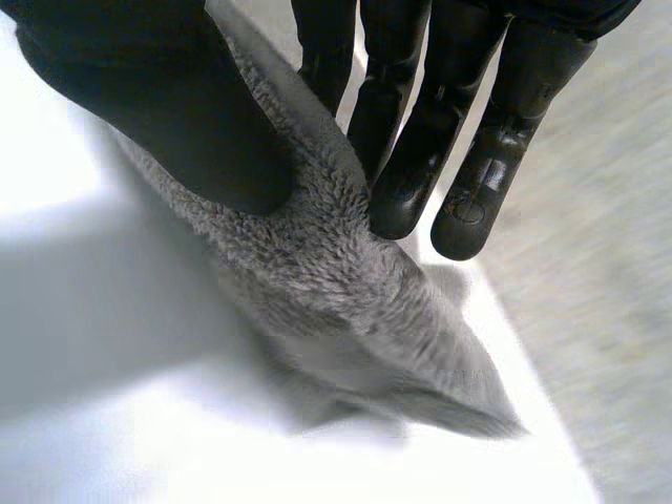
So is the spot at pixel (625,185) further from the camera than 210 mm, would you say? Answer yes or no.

yes

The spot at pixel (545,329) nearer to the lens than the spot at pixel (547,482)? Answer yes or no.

no

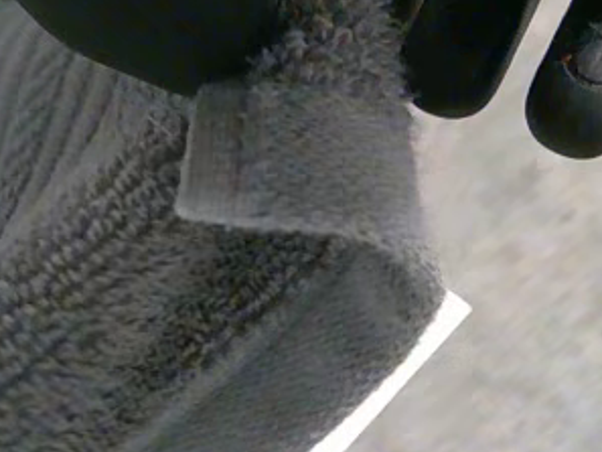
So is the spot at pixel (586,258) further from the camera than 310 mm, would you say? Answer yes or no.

yes

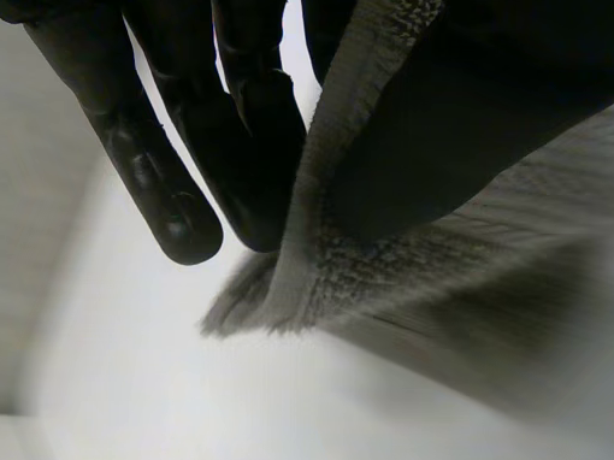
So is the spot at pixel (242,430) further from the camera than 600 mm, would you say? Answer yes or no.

no

